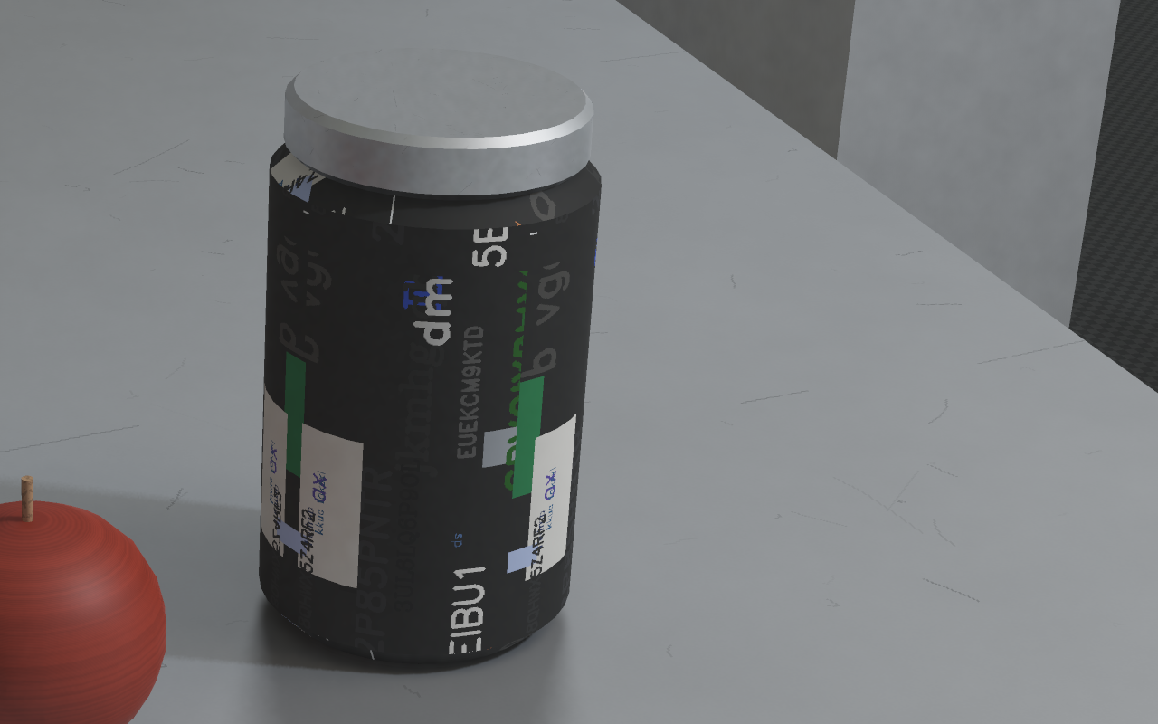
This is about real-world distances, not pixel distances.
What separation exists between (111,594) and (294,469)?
0.239 ft

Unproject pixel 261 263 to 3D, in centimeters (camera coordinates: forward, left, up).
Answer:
(87.6, 10.7, 3.3)

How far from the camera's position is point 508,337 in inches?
23.77

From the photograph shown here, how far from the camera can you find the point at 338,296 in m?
0.600

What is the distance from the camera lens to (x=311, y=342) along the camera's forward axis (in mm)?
609

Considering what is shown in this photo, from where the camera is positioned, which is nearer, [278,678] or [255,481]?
[278,678]

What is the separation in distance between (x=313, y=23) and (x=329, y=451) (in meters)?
0.556

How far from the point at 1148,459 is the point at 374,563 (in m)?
0.272

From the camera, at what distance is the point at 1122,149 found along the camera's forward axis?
4085mm

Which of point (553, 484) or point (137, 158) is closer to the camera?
point (553, 484)

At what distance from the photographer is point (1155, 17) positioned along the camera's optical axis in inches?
190.48

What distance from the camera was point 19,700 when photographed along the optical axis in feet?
1.826

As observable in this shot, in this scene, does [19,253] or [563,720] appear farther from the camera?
[19,253]

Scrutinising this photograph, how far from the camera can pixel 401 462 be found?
2.003ft

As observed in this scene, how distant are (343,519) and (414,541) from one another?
0.018 m

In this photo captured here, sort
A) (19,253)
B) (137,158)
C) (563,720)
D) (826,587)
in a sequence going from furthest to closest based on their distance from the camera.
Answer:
1. (137,158)
2. (19,253)
3. (826,587)
4. (563,720)

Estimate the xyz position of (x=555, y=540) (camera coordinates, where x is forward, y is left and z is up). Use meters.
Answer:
(0.642, 0.006, -0.044)

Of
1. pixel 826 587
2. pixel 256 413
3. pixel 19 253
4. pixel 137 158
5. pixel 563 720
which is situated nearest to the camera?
pixel 563 720

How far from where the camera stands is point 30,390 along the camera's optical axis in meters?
0.769

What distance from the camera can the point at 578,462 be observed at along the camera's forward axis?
2.129ft

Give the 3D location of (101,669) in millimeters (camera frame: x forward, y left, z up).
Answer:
(562, 103, -66)

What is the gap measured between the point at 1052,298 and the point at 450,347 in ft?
7.760

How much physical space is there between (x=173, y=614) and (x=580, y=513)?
4.90 inches
